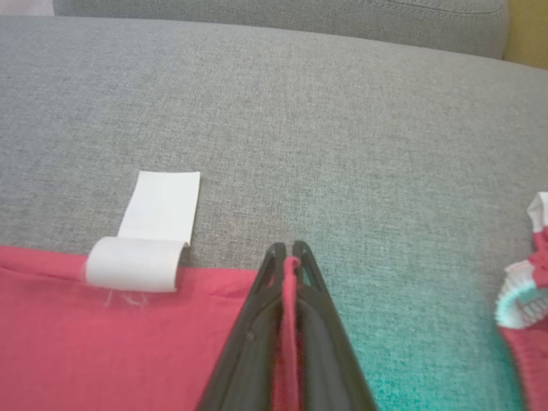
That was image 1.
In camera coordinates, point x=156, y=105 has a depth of 5.7 inches.
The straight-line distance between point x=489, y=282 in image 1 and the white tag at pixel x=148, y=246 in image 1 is 4.9 inches.
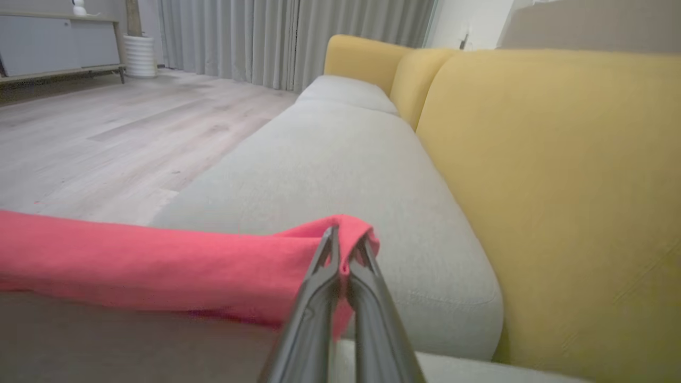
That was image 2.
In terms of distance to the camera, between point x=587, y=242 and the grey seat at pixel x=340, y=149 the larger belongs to the grey seat at pixel x=340, y=149.
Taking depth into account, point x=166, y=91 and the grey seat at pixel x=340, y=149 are 93.5 inches apart.
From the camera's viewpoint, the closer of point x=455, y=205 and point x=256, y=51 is point x=455, y=205.
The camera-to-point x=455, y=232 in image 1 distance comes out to 4.4 inches.
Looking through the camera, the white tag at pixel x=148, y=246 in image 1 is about 3.6 inches away.
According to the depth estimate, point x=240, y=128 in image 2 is 68.7 inches from the camera.
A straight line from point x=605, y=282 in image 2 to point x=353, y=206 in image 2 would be 13.2 inches long.
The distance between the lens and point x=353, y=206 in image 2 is 17.0 inches.
